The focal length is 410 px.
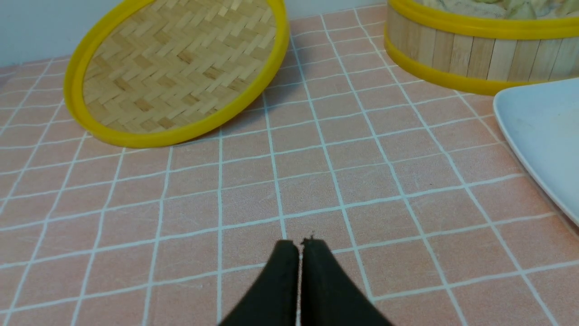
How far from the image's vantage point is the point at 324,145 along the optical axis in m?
0.372

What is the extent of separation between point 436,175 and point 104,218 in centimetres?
27.0

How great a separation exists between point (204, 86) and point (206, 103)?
26mm

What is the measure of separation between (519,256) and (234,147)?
0.805ft

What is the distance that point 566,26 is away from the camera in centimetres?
34.2

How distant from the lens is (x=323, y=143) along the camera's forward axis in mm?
374

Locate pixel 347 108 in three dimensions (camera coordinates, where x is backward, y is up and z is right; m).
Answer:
(-0.411, 0.060, 0.057)

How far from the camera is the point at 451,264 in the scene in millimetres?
267

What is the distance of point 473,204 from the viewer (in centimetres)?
30.1

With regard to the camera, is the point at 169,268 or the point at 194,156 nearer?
the point at 169,268

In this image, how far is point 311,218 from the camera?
0.310m

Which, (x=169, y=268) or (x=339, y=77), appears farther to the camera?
(x=339, y=77)

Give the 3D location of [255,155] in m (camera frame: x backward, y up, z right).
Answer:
(-0.373, 0.012, -0.033)

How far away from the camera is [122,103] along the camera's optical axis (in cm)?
42.9

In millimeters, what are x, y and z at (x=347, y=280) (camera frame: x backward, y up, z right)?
(-90, -25, 12)

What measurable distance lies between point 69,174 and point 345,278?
1.198 ft

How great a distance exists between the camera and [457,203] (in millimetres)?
304

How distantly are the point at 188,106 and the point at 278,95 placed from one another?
96 millimetres

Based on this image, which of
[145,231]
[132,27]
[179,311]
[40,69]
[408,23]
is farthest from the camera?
[40,69]

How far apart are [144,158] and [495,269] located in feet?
1.005

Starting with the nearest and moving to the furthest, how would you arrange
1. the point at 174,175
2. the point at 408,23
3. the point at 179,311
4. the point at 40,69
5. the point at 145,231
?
1. the point at 179,311
2. the point at 145,231
3. the point at 174,175
4. the point at 408,23
5. the point at 40,69

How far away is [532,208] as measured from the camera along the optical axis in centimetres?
29.3

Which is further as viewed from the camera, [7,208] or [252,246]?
[7,208]
